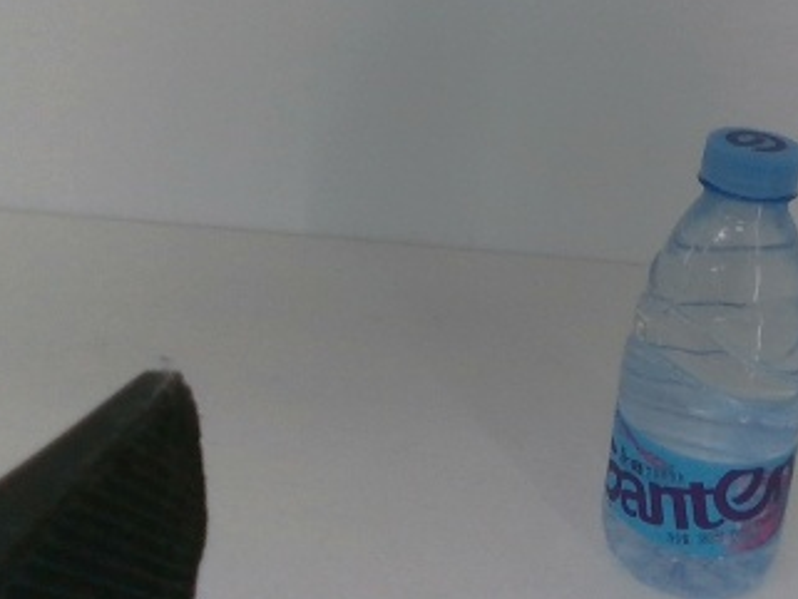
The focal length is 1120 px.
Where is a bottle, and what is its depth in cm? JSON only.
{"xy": [717, 369], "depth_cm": 37.8}
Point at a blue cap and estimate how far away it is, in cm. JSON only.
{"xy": [749, 157], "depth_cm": 36.2}
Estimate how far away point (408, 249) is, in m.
0.660
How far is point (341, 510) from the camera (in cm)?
43.2
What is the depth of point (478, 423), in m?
0.497
